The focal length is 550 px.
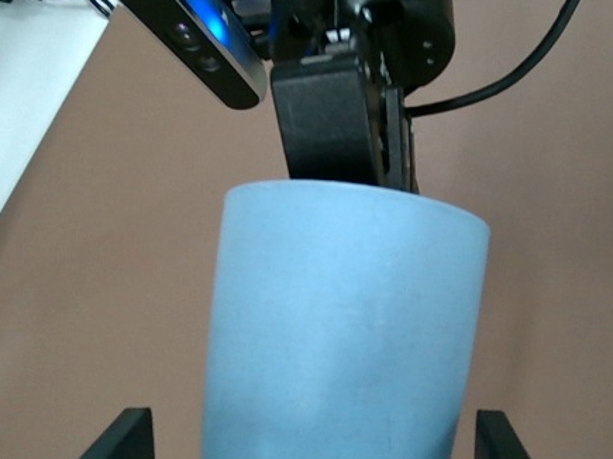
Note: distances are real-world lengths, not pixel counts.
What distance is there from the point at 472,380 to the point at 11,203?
545 mm

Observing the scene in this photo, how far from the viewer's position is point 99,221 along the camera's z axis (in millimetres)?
628

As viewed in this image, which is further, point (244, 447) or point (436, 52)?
point (436, 52)

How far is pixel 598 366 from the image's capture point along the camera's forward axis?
0.504 m

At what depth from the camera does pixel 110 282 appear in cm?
60.3

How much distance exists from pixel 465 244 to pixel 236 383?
0.078 metres

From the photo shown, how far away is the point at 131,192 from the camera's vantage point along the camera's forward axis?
0.634 meters

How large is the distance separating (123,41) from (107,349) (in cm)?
38.4

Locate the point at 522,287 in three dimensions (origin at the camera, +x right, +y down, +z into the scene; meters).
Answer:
(0.219, 0.059, 0.539)

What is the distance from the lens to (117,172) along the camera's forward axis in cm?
64.5

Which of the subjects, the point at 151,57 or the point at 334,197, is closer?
the point at 334,197

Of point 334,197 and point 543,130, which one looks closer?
point 334,197

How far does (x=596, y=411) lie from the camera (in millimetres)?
492

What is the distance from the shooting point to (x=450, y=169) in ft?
1.939

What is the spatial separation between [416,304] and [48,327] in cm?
54.5

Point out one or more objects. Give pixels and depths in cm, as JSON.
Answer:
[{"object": "cup", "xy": [344, 371], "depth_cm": 14.6}]

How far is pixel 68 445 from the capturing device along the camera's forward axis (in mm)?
551

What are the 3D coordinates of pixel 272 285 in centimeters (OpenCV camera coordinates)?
(-0.9, 1.6, 15.3)
